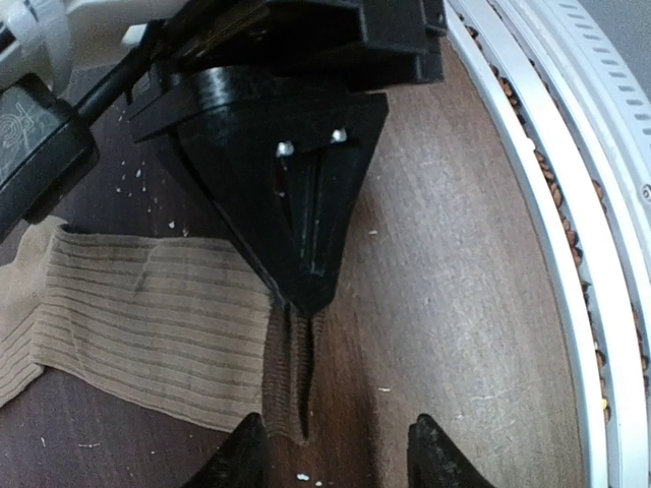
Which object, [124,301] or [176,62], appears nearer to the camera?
[176,62]

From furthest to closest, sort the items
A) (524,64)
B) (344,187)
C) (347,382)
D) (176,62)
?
1. (524,64)
2. (347,382)
3. (344,187)
4. (176,62)

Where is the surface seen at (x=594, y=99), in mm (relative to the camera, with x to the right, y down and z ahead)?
(154, -92, 148)

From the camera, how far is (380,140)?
15.4 centimetres

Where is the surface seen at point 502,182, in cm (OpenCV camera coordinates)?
(7.9, -3.4, 14.5)

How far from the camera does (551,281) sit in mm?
133

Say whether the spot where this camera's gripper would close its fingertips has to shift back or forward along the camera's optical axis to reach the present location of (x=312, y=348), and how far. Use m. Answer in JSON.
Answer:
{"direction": "forward", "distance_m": 0.041}

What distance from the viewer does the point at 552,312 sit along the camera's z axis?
130mm

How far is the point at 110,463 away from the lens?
12.7cm

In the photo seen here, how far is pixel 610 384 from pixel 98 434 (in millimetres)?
255

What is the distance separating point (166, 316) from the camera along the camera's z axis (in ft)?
0.459

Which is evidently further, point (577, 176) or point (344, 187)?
point (577, 176)

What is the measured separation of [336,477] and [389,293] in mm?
81

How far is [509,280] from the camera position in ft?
0.442

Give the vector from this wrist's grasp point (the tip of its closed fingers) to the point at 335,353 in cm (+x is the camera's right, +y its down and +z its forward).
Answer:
(-0.1, -1.3, 4.1)

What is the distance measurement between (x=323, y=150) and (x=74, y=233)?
14.9 cm

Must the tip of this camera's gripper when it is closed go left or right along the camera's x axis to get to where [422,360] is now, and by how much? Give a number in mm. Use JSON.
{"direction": "right", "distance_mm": 34}

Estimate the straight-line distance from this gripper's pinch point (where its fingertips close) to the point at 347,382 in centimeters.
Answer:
3.8

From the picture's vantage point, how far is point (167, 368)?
5.36 inches

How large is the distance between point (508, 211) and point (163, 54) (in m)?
0.146

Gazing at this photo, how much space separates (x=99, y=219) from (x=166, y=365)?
9.0 cm

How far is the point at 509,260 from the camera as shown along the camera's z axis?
13.6 cm

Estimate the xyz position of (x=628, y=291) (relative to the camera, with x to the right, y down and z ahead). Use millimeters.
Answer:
(146, 18, 127)

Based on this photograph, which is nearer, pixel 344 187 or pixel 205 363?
pixel 344 187

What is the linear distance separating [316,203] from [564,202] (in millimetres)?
122

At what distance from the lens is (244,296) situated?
138 mm

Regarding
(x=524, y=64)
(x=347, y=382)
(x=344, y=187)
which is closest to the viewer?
(x=344, y=187)
